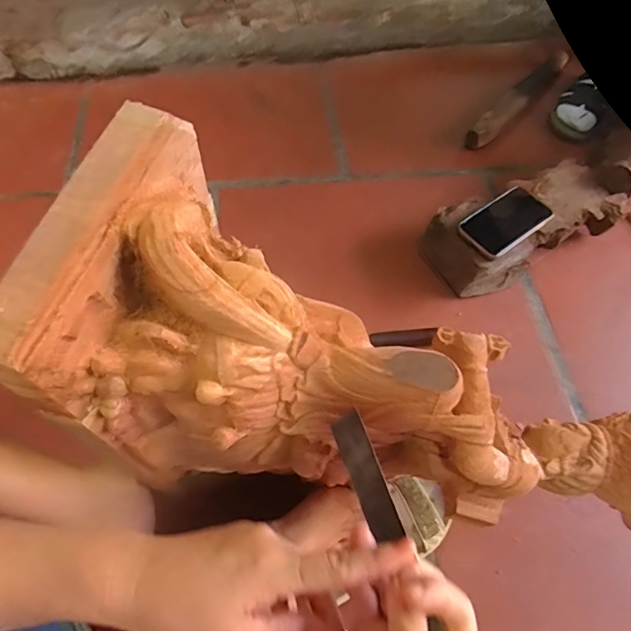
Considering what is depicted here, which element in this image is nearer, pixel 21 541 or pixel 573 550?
pixel 21 541

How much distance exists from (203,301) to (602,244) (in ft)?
2.537

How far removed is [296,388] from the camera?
1.181 ft

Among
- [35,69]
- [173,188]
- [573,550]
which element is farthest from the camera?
[35,69]

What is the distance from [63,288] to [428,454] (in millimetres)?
321

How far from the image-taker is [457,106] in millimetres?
978

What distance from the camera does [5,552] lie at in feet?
0.868

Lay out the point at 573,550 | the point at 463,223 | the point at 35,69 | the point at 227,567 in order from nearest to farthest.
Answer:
1. the point at 227,567
2. the point at 573,550
3. the point at 463,223
4. the point at 35,69

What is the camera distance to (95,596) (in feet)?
0.821

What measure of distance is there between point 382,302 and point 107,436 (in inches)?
19.41

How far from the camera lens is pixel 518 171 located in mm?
926

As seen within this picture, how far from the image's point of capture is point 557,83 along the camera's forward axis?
1.026 meters

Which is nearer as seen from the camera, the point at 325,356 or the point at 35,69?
the point at 325,356

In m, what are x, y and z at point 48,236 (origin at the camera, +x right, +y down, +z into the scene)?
(-0.159, -0.047, 0.283)

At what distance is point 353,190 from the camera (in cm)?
86.2

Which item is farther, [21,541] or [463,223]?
[463,223]

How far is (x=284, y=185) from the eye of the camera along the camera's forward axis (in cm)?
87.8

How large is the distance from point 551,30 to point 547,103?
217mm

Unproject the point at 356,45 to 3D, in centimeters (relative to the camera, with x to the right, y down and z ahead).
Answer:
(9.3, -60.5, 106.2)

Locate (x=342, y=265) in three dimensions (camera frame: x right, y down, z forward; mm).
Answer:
(44, -84, 790)

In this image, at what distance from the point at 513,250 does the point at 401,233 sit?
0.656 ft

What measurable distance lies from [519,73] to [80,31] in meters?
0.920

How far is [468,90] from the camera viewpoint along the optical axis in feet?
3.295
